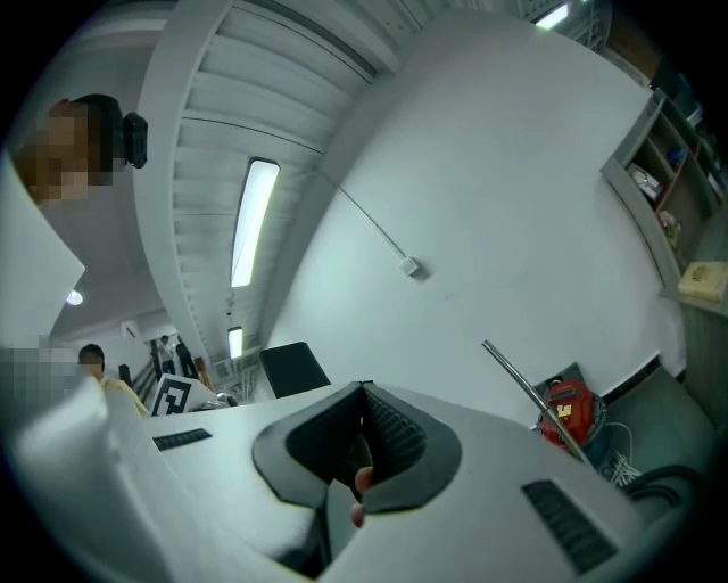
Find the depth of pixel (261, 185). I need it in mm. 899 millimeters
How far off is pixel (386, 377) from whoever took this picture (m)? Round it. 1.24 meters
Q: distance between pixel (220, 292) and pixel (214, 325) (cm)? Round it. 78 centimeters
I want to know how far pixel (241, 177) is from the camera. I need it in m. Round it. 1.02 meters
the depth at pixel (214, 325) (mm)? 2105 millimeters
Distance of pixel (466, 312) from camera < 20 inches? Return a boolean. false
